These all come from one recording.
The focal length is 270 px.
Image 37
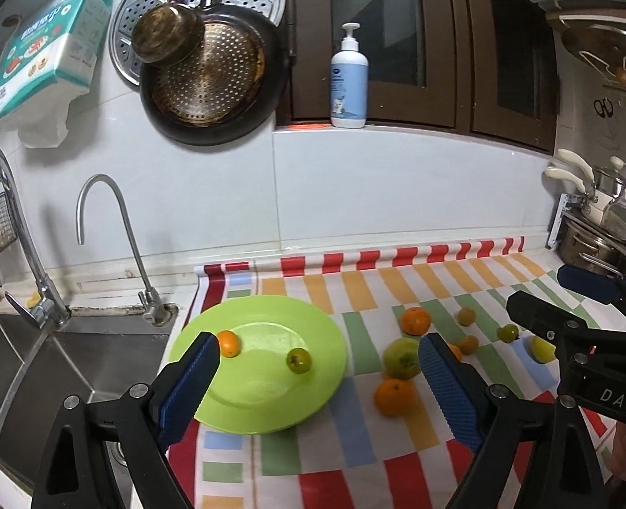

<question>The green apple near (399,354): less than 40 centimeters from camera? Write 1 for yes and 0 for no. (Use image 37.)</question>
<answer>1</answer>
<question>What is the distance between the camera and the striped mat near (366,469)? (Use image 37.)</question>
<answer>About 18.8 centimeters.</answer>
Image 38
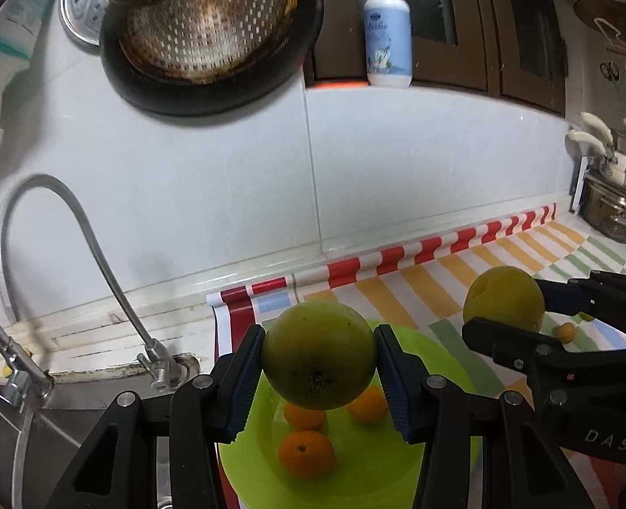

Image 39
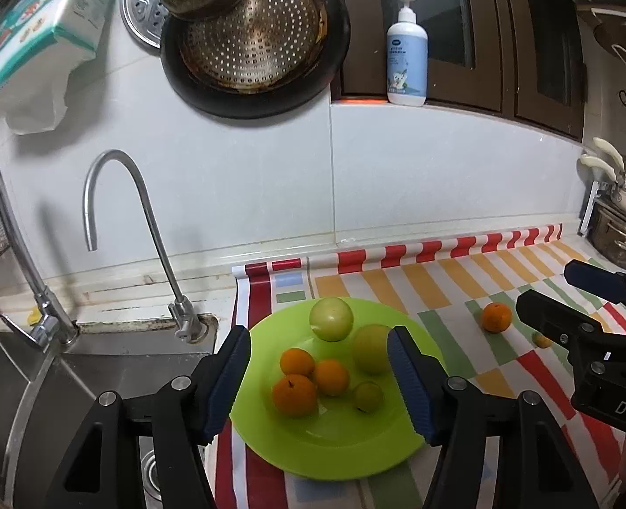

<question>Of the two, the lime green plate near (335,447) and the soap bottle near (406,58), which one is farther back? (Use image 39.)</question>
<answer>The soap bottle.</answer>
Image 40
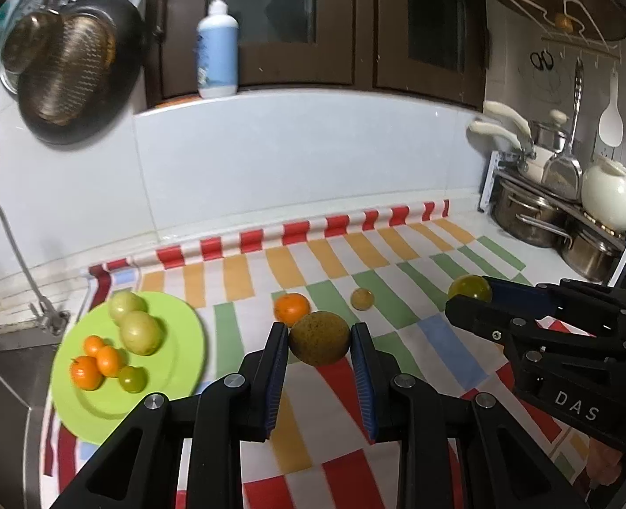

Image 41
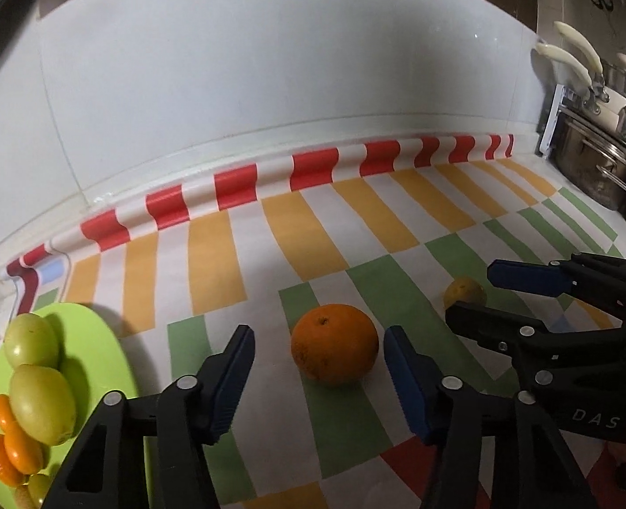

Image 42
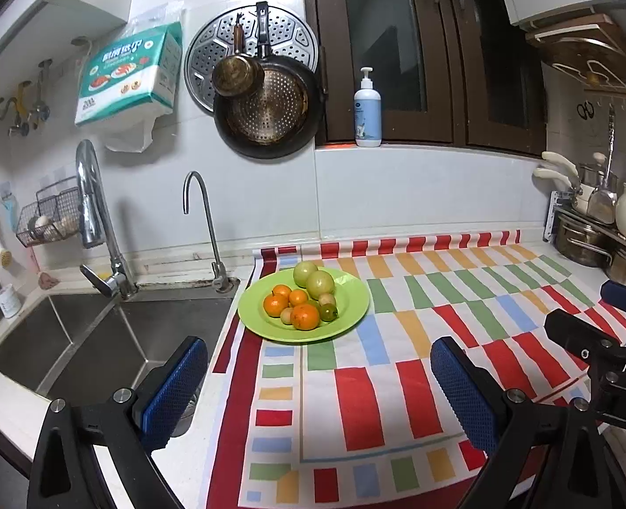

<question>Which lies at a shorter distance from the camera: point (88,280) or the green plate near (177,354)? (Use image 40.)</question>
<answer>The green plate near (177,354).</answer>
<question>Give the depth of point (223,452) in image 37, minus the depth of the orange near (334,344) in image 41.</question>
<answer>8.9 centimeters.</answer>
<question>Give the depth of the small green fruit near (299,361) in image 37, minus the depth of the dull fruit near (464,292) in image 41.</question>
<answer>14.2 centimeters.</answer>
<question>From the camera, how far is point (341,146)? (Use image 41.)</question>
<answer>About 24.4 centimeters.</answer>
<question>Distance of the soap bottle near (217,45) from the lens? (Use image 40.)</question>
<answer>About 27.6 centimeters.</answer>
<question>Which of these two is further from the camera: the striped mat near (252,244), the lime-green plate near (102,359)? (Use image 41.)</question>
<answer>The striped mat.</answer>
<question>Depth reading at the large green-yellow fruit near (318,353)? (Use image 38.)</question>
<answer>About 9.3 centimeters.</answer>
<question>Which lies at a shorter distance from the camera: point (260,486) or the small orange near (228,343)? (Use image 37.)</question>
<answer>Point (260,486).</answer>
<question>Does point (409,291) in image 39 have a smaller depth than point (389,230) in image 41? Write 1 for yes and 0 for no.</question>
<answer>0</answer>
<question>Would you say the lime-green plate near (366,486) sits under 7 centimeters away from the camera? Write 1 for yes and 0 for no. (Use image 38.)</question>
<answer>0</answer>
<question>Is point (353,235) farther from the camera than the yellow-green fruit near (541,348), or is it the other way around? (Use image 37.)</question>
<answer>Point (353,235).</answer>
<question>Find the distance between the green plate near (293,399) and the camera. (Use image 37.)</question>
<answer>About 25.5 centimeters.</answer>
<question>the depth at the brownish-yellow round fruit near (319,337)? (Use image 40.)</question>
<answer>About 11.1 centimeters.</answer>
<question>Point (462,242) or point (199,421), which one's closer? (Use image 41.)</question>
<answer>Point (199,421).</answer>
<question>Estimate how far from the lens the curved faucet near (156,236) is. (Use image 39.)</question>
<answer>About 26.3 centimeters.</answer>
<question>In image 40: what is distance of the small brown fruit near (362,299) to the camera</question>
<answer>About 31.9 centimeters.</answer>
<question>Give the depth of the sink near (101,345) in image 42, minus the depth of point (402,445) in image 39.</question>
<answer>22.9 centimeters.</answer>
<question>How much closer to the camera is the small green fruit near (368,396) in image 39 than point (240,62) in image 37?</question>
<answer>7.3 centimeters.</answer>
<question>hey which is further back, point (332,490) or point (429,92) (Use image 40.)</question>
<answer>Point (429,92).</answer>
